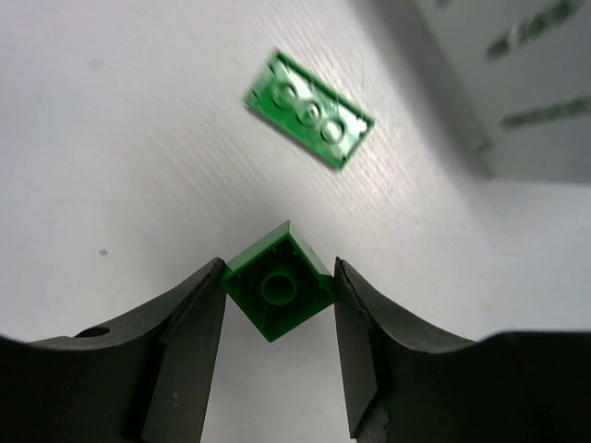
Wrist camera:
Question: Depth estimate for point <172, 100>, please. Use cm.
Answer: It's roughly 20.2 cm from the lens.

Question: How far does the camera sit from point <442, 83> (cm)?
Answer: About 19.9 cm from the camera.

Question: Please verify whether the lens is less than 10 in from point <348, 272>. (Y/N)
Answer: Y

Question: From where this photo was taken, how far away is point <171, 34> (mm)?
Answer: Maybe 196 mm.

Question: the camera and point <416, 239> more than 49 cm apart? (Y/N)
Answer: N

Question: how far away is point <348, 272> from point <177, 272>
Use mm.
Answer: About 128 mm.

